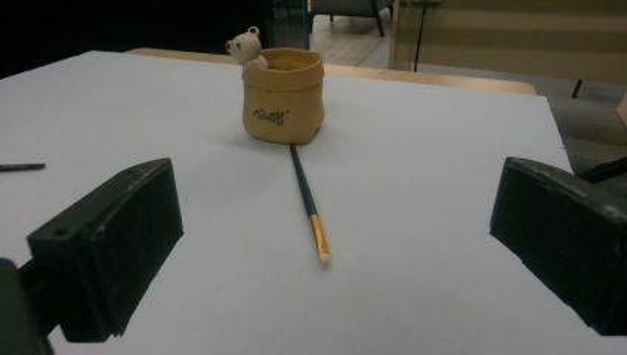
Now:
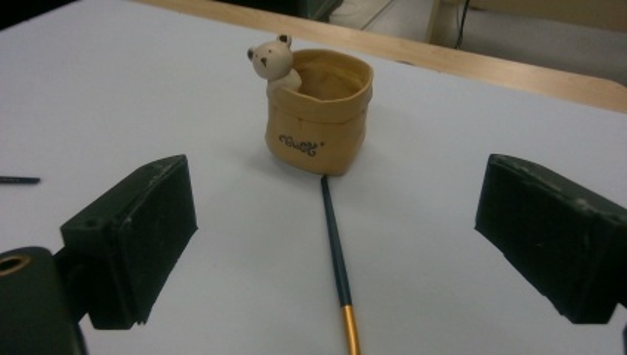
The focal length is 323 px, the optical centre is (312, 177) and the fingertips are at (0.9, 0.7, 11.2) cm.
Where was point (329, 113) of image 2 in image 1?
[290, 81]
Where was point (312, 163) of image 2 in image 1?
[281, 133]
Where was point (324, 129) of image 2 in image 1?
[288, 97]
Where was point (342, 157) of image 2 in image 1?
[305, 124]
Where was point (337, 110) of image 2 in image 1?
[297, 78]
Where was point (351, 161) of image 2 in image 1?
[314, 134]
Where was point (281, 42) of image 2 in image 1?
[251, 33]
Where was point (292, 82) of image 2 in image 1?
[261, 63]
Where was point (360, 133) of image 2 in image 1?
[318, 105]
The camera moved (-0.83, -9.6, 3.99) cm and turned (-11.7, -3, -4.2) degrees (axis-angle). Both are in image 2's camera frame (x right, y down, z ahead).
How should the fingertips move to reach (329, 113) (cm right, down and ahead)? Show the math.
In image 1: (290, 81)
Lens distortion: small
Without the rotation = (290, 81) rotated by (11.7, 3, 4.2) degrees = (316, 3)
Shift in y = 3 - 113 = -110 px
Pixels from centre = 3 - 177 = -174 px
Depth = (focal length × move down - pixels from centre × move ahead) / shift = (323 × (-9.6) - (-174) × 3.99) / (-110) = (-3100.8 - (-694.26)) / (-110) = -2406.54 / (-110) = 21.9 cm
Right of the camera = (x - centre x) × depth / focal length = (329 - 312) × 21.9 / 323 = 1.2 cm
Down from the camera = (y - centre y) × depth / focal length = (113 - 177) × 21.9 / 323 = -4.3 cm
Offset = (right, down, depth) - fingertips = (1.2, -4.3, 21.9) - (0.9, 0.7, 11.2) = (0.3, -5.0, 10.7) cm
Between the fingers? no
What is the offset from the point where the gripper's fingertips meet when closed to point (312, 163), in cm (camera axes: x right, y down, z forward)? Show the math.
In image 1: (281, 133)
Lens distortion: small
Without the rotation = (281, 133) rotated by (11.7, 3, 4.2) degrees = (303, 62)
Shift in y = 62 - 163 = -101 px
Pixels from centre = 62 - 177 = -115 px
Depth = (focal length × move down - pixels from centre × move ahead) / shift = (323 × (-9.6) - (-115) × 3.99) / (-101) = (-3100.8 - (-458.85)) / (-101) = -2641.95 / (-101) = 26.2 cm
Right of the camera = (x - centre x) × depth / focal length = (312 - 312) × 26.2 / 323 = 0.0 cm
Down from the camera = (y - centre y) × depth / focal length = (163 - 177) × 26.2 / 323 = -1.1 cm
Offset = (right, down, depth) - fingertips = (0.0, -1.1, 26.2) - (0.9, 0.7, 11.2) = (-0.9, -1.8, 15.0) cm
Between the fingers? no
